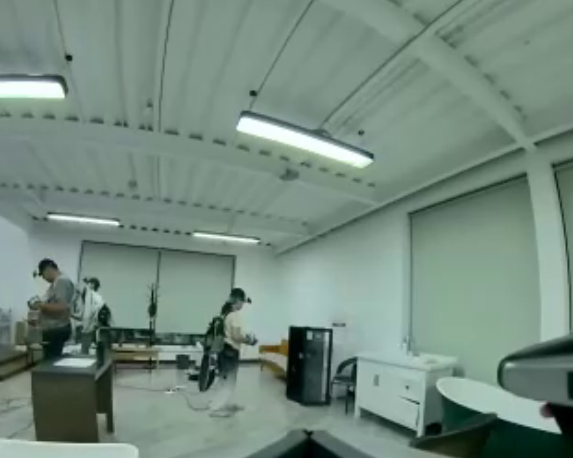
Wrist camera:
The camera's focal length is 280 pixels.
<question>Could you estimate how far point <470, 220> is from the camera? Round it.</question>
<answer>2.5 m, roughly.</answer>
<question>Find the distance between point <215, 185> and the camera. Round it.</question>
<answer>About 3.7 m.</answer>
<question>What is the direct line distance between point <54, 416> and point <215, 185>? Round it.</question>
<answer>About 3.1 m, straight-line.</answer>
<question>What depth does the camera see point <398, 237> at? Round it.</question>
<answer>I'd estimate 3.3 m.</answer>
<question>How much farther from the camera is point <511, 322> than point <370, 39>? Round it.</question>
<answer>The gap is 0.3 m.</answer>
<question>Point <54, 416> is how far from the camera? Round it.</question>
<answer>1.3 m.</answer>
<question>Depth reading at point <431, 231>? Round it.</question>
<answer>The camera is 3.0 m from point <431, 231>.</answer>
